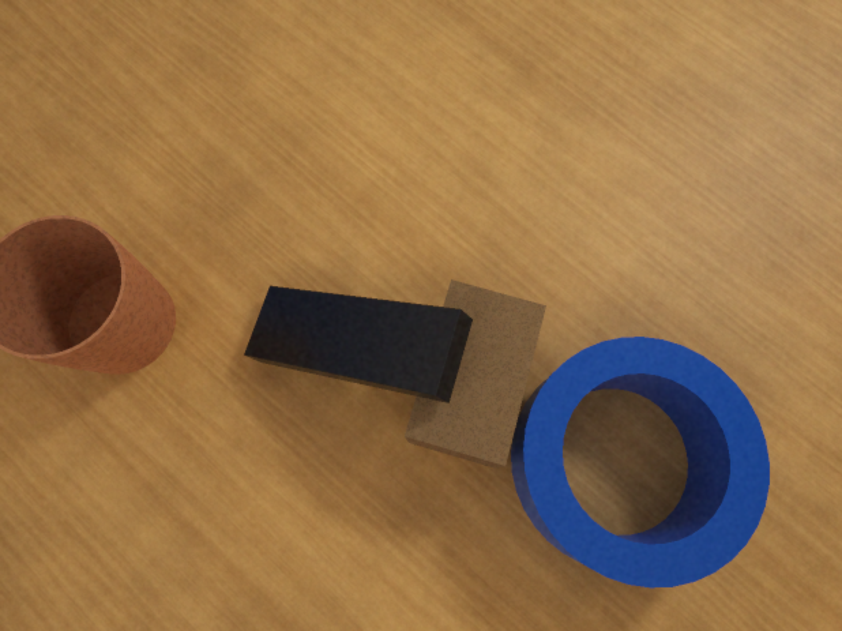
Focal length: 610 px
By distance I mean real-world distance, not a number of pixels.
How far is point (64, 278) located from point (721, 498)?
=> 34.6 cm
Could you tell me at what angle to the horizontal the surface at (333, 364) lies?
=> 28 degrees
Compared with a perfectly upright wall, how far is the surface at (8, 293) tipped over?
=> 3 degrees
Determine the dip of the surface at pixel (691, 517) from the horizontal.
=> 90 degrees
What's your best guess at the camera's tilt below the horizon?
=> 75 degrees
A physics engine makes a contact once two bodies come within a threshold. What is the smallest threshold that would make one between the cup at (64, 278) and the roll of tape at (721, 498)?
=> 19.1 cm
